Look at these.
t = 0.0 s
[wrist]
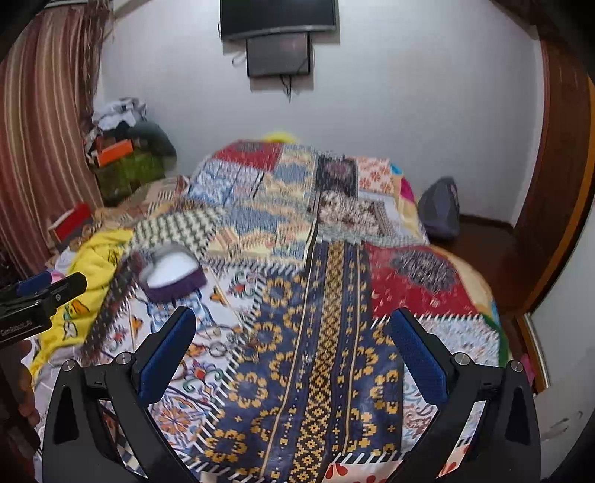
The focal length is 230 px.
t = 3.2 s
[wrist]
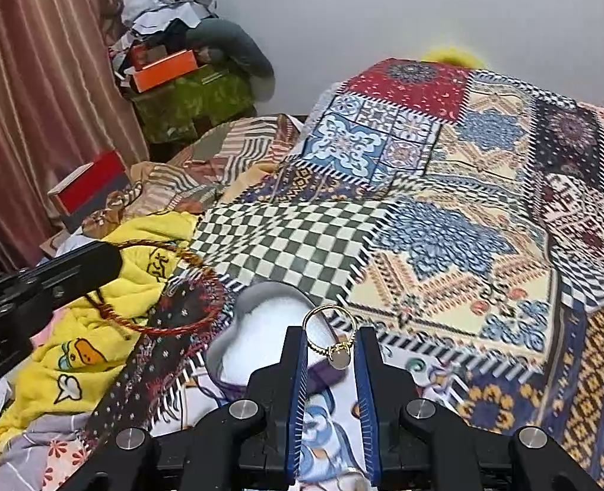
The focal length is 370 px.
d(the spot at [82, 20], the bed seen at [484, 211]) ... 197.4 cm.
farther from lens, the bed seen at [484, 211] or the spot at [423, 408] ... The bed seen at [484, 211].
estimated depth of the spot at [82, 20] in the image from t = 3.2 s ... 134.3 cm.
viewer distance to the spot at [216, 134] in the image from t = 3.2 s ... 117.9 cm.
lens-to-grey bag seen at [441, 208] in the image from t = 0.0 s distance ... 122.7 cm.
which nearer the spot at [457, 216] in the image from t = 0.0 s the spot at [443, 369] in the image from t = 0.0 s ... The spot at [443, 369] in the image from t = 0.0 s.
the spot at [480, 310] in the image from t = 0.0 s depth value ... 22.1 cm.
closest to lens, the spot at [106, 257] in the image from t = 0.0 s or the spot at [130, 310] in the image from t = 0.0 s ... The spot at [130, 310] in the image from t = 0.0 s.
